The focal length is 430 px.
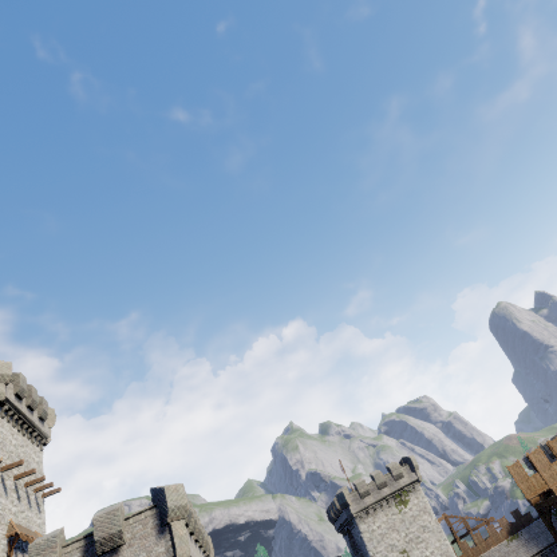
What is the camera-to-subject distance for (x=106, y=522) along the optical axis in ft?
84.9

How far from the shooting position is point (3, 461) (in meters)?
35.3

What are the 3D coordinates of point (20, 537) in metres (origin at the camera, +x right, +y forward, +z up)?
(-17.26, 34.11, -17.48)

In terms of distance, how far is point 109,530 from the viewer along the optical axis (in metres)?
25.7

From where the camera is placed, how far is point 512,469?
2930 centimetres

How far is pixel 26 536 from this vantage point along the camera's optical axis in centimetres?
3504

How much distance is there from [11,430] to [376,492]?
41.5m

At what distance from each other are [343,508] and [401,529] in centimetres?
747

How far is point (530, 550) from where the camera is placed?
53137mm

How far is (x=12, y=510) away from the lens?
35.0m

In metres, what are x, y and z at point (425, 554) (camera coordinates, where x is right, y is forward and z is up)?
(18.18, 53.21, -32.79)

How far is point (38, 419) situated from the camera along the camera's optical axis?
1683 inches

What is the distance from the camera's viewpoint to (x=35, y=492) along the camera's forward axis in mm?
39466

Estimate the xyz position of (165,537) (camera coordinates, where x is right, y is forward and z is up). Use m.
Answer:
(-5.80, 25.91, -13.85)

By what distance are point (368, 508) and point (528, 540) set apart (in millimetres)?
20411

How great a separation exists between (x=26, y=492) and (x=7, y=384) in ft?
27.8

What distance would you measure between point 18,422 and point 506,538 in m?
56.8
